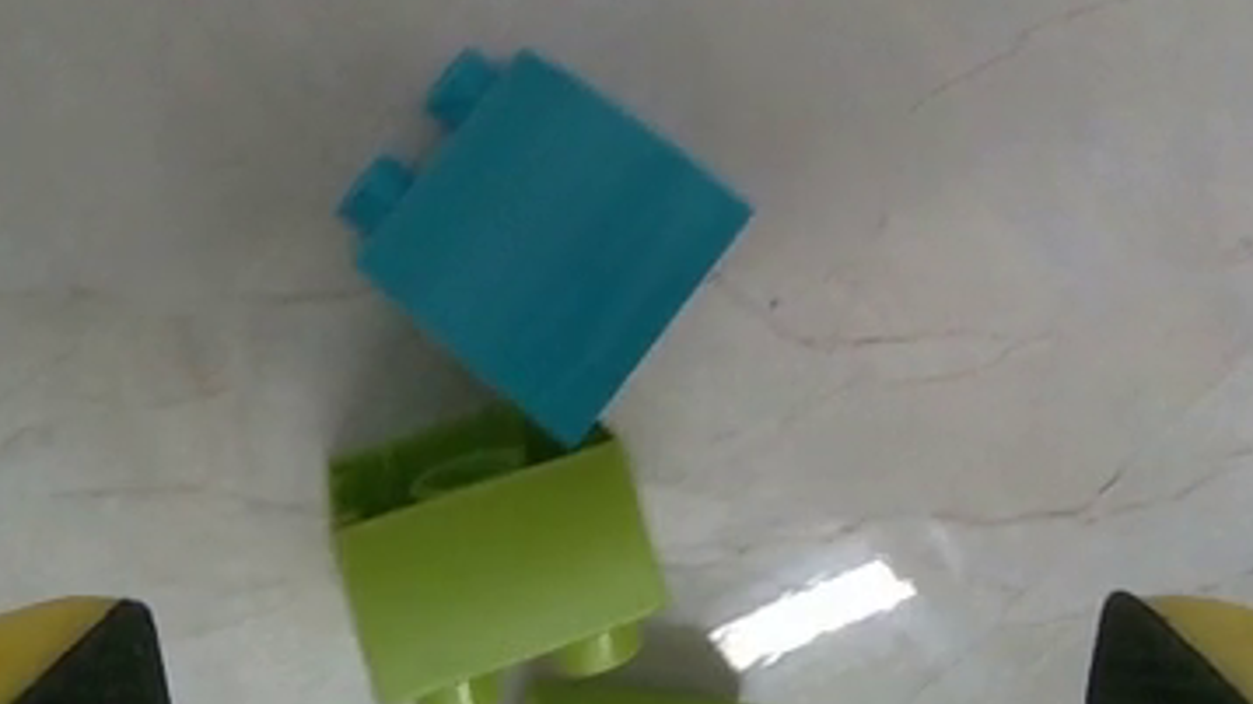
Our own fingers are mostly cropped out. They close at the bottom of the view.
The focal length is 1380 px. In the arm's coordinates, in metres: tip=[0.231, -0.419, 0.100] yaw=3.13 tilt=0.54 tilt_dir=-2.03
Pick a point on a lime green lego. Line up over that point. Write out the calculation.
Lime green lego: at (491, 548)
Where the gripper would land: (505, 512)
Gap right in the picture ≈ -0.002 m
Gap up in the picture ≈ -0.004 m
Picture right, in the arm's axes = (cos(yaw), sin(yaw)) = (cos(3.13), sin(3.13)) = (-1.000, 0.012)
Picture up, in the arm's axes = (-sin(yaw), cos(yaw)) = (-0.012, -1.000)
Move = gap right * picture right + gap up * picture up = -0.002 * (-1.000, 0.012) + (-0.004) * (-0.012, -1.000) = (0.002, 0.004) m
Goal = tip + move = (0.231, -0.419) + (0.002, 0.004) = (0.233, -0.415) m
Distance to move = sqrt(0.002^2 + 0.004^2) = 0.004 m
Already lined up (within 0.02 m)? 0.004 < 0.02, so yes
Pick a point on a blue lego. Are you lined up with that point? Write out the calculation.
Blue lego: at (554, 232)
Where the gripper would land: (505, 512)
Gap right in the picture ≈ 0.006 m
Gap up in the picture ≈ 0.028 m
Picture right, in the arm's axes = (cos(yaw), sin(yaw)) = (cos(3.13), sin(3.13)) = (-1.000, 0.012)
Picture up, in the arm's axes = (-sin(yaw), cos(yaw)) = (-0.012, -1.000)
Move = gap right * picture right + gap up * picture up = 0.006 * (-1.000, 0.012) + 0.028 * (-0.012, -1.000) = (-0.006, -0.028) m
Goal = tip + move = (0.231, -0.419) + (-0.006, -0.028) = (0.225, -0.447) m
Distance to move = sqrt((-0.006)^2 + (-0.028)^2) = 0.029 m
Lined up (within 0.02 m)? 0.029 >= 0.02, so no
